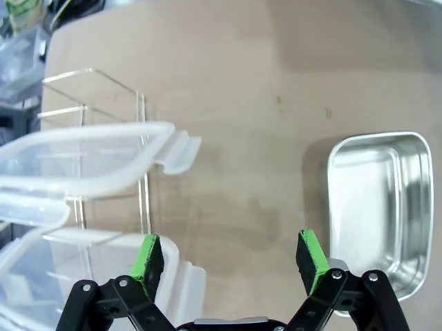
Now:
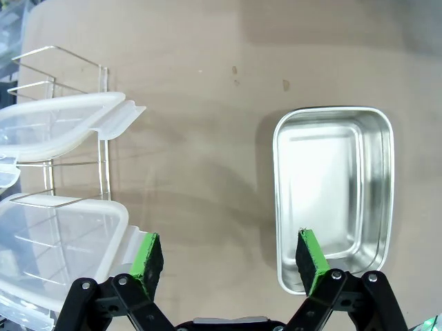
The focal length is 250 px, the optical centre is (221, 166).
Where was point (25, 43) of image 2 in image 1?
[49, 67]
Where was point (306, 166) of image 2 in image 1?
[350, 192]
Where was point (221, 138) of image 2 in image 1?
[267, 167]
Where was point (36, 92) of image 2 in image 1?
[65, 119]
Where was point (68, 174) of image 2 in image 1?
[101, 207]
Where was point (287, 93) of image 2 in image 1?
[329, 120]
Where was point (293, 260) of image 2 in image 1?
hidden
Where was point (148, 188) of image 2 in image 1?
[192, 220]
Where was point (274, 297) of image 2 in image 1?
hidden
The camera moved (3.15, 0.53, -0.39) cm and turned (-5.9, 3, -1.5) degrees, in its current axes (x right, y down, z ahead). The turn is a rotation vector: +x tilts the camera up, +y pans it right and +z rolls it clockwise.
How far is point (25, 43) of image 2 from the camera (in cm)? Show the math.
In image 1: (49, 67)
Lens distortion: too large to triangulate
Depth by eye ≈ 22.7 cm
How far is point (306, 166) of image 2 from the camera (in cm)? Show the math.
In image 1: (350, 192)
Lens distortion: too large to triangulate
Depth by eye ≈ 24.2 cm
